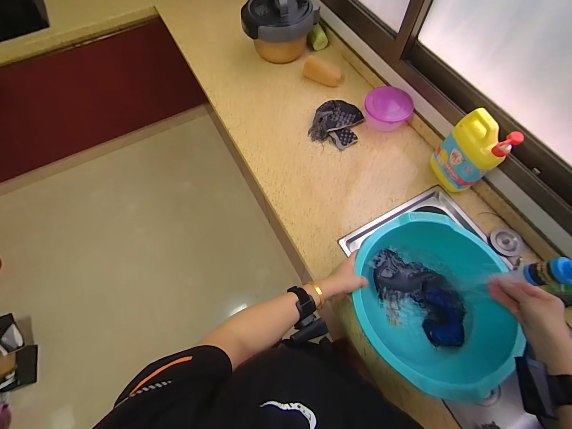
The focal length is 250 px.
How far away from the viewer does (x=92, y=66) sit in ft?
4.97

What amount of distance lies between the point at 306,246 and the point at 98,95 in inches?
69.60

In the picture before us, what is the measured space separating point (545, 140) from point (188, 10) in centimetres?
162.1

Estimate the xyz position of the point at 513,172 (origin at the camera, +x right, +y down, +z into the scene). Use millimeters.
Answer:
(619, -115, 692)

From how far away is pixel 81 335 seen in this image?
147.6 cm

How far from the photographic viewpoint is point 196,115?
1913 millimetres

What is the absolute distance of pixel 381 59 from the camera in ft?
3.06

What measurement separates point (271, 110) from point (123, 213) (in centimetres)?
137.8

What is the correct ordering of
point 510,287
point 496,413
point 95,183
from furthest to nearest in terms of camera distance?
point 95,183
point 496,413
point 510,287

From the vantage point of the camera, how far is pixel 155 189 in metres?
1.88

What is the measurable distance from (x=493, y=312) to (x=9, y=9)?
2297 mm

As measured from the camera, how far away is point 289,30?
99.1 centimetres

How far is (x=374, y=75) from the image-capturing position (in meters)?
0.98

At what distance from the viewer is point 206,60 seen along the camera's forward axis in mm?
1107

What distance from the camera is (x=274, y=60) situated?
1068 mm

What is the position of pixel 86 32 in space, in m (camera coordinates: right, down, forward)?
(-0.988, -0.901, 1.260)

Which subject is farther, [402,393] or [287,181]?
[287,181]

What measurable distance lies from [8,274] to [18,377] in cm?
62.8

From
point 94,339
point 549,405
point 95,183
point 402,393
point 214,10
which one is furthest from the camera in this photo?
point 95,183

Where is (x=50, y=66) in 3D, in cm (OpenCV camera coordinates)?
(-130.1, -81.6, 140.7)

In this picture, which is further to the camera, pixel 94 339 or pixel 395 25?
pixel 94 339

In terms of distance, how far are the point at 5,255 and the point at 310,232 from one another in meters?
1.98

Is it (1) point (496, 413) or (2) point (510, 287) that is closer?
(2) point (510, 287)
